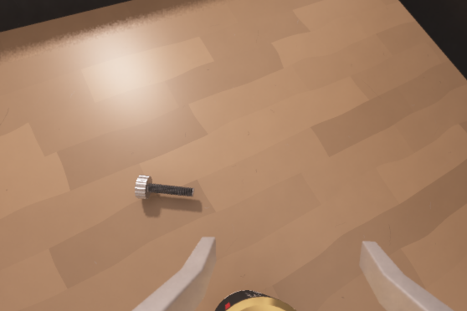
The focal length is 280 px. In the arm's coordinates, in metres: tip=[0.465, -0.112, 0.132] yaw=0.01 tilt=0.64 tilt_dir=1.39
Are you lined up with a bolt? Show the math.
Bolt: pixel (149, 188)
Where the gripper would land if lowered straight down: (251, 266)
Error right in the picture ≈ -0.108 m
Error up in the picture ≈ 0.071 m
Picture right, in the arm's axes = (cos(yaw), sin(yaw)) = (cos(0.01), sin(0.01)) = (1.000, 0.010)
Picture up, in the arm's axes = (-sin(yaw), cos(yaw)) = (-0.010, 1.000)
Move = error right × picture right + error up × picture up = -0.108 × (1.000, 0.010) + 0.071 × (-0.010, 1.000) = (-0.109, 0.070) m
Target = tip + move = (0.465, -0.112) + (-0.109, 0.070) = (0.356, -0.042) m
Distance to move = √((-0.109)² + 0.070²) = 0.130 m
Lined up (within 0.02 m)? 0.130 ≥ 0.02, so no
